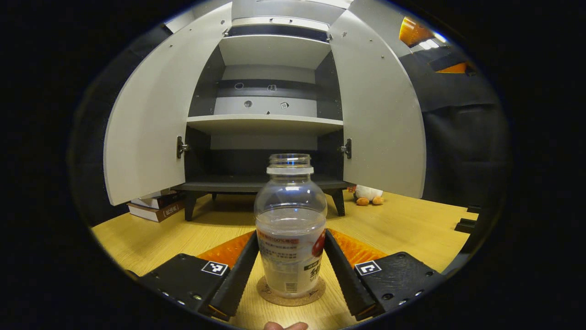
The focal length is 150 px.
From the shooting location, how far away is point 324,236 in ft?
0.399

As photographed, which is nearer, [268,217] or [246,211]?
[268,217]

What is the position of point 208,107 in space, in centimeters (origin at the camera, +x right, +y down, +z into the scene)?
(-33.2, -27.2, 46.3)

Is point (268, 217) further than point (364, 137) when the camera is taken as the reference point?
No

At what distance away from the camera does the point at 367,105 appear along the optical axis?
0.289 meters

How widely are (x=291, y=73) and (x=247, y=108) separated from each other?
0.308 meters

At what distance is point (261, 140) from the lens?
0.590m

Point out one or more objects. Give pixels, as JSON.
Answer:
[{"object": "round cork coaster", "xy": [292, 300]}]

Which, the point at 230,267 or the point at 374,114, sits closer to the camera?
the point at 230,267

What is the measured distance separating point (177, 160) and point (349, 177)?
1.486ft

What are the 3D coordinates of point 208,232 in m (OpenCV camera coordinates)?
(-0.218, 0.189, 0.299)

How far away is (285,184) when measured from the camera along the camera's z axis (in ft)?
0.356

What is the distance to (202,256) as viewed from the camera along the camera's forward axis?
0.077m

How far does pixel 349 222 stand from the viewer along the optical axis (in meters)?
0.379

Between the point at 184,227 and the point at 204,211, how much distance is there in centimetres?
14.0

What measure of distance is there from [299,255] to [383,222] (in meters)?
0.388

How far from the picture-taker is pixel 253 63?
541 mm

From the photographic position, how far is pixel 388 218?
0.367 m
